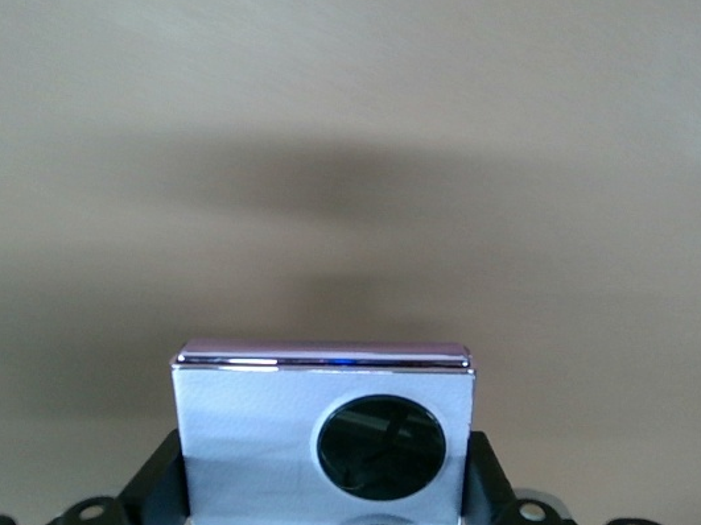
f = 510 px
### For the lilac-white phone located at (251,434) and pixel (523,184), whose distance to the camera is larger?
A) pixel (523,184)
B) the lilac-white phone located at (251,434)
A)

